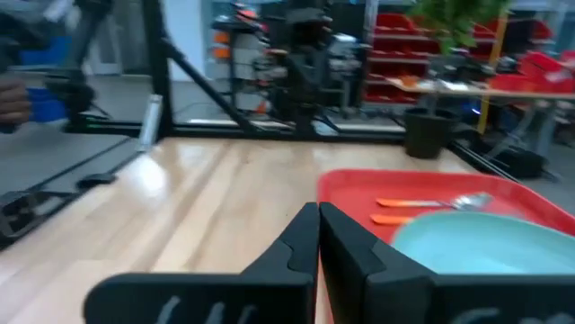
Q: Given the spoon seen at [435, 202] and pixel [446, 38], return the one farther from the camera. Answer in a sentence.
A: Pixel [446, 38] is more distant.
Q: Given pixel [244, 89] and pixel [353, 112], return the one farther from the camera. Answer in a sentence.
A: Pixel [353, 112] is more distant.
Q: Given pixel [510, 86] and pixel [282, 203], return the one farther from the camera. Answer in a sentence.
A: Pixel [510, 86] is more distant.
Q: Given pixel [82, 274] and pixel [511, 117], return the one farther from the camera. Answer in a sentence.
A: Pixel [511, 117] is more distant.
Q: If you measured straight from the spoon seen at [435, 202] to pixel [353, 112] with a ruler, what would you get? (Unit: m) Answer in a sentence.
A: My estimate is 4.34 metres.
